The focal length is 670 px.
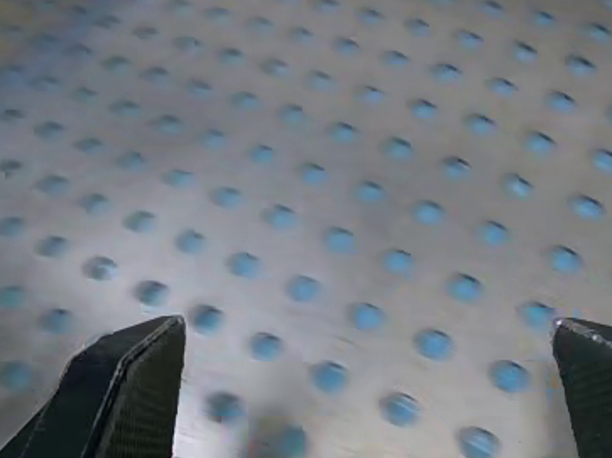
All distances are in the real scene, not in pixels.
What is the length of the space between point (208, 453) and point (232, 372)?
0.02 metres

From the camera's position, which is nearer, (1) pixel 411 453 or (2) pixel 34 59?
(1) pixel 411 453

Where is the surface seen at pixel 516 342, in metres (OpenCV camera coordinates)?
(0.040, 0.022, 0.125)

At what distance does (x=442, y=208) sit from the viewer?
146 millimetres

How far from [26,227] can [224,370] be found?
0.209 ft

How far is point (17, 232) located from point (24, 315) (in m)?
0.02

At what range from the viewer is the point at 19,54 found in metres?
0.20

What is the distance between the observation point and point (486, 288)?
132 mm

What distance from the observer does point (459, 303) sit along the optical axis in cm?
13.1

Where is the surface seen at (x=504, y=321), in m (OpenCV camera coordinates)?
(0.038, 0.018, 0.127)

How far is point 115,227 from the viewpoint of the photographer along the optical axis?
0.501ft

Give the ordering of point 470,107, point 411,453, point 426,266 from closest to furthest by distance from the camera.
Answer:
point 411,453 < point 426,266 < point 470,107

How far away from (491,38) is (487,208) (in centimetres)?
5.7

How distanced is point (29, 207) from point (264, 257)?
61 millimetres

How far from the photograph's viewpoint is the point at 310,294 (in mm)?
136

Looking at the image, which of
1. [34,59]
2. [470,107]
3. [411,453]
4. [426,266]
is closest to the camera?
[411,453]

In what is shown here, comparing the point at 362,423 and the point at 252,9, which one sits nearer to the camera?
the point at 362,423

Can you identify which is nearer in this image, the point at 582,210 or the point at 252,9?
the point at 582,210

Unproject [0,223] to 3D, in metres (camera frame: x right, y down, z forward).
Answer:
(-0.073, -0.001, 0.157)

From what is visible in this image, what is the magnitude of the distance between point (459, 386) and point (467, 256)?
0.03 metres

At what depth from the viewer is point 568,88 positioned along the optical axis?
0.16 metres

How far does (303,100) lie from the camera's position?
0.564 ft

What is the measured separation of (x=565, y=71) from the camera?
0.17 meters
